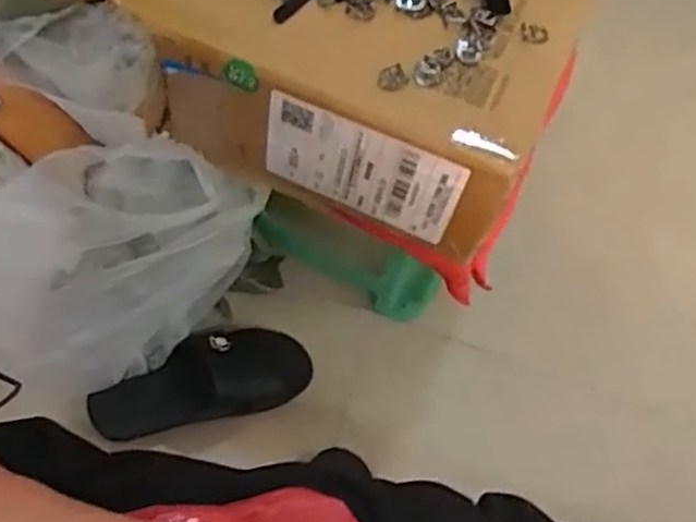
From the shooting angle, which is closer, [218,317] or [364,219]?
[364,219]

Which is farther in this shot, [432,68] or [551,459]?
[551,459]

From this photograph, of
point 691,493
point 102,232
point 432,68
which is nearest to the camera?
point 432,68

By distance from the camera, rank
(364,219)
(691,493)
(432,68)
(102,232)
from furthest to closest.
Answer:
(691,493), (102,232), (364,219), (432,68)

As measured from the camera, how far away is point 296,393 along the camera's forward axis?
793 millimetres

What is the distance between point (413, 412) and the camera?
2.717 feet

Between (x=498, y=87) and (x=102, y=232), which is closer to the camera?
(x=498, y=87)

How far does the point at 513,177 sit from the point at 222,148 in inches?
9.79

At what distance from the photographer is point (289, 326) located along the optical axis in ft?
2.681

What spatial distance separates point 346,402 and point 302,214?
225 millimetres

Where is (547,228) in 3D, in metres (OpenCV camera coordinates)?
(0.216, -0.037, 0.857)

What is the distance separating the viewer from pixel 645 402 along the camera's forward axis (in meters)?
0.829

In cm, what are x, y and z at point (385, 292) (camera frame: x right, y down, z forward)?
(3.9, 3.4, 83.9)

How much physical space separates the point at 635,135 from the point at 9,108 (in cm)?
66.5

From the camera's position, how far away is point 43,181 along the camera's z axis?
2.337 feet

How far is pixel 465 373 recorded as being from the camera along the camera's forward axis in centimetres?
84.3

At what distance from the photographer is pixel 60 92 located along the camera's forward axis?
0.774 m

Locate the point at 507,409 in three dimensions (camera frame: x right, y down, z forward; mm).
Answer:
(165, 155, 831)

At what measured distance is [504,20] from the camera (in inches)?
22.17

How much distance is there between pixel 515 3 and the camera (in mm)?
578

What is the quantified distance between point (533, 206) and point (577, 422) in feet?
0.754

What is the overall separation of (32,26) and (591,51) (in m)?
0.583

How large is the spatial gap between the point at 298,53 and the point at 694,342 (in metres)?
0.553
